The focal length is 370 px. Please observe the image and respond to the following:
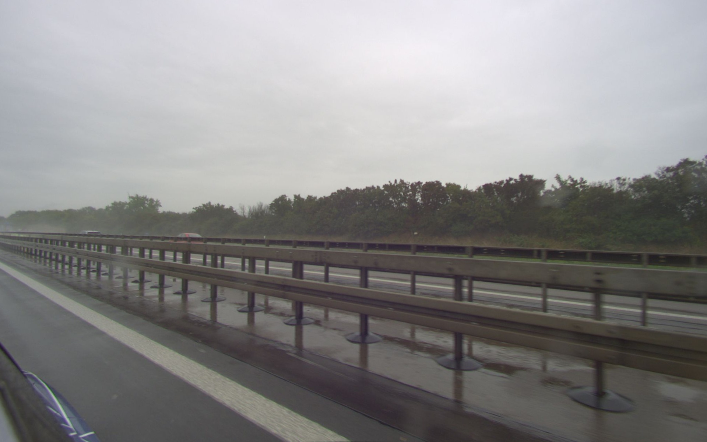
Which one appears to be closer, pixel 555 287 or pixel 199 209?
pixel 555 287

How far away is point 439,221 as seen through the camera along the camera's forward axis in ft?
101

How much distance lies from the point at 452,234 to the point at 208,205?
43.5m

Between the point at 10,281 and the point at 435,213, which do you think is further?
the point at 435,213

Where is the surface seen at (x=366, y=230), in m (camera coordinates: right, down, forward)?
(1.75, 0.99, 34.84)

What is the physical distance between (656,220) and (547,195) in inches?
299

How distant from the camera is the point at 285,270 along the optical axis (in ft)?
46.1

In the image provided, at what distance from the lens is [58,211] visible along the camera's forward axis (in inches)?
125

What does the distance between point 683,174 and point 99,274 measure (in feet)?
99.5

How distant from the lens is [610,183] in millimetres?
24647

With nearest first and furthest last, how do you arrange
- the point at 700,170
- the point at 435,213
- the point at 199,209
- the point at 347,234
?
the point at 700,170 → the point at 435,213 → the point at 347,234 → the point at 199,209

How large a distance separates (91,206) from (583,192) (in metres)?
30.6

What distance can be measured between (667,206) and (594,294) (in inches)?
1039

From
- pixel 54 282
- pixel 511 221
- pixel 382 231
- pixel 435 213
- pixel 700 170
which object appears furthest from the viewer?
pixel 382 231

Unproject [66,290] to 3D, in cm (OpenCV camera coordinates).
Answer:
(-693, 169, 906)

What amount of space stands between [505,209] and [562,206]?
405 centimetres

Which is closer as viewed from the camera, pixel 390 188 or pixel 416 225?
pixel 416 225

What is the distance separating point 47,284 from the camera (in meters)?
9.95

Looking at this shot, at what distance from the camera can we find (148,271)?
893 cm

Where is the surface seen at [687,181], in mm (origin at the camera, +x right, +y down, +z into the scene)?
(20312, -2261, 21971)

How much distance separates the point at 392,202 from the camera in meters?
37.5

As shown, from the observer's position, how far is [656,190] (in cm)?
2343

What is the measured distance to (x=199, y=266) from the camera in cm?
1404
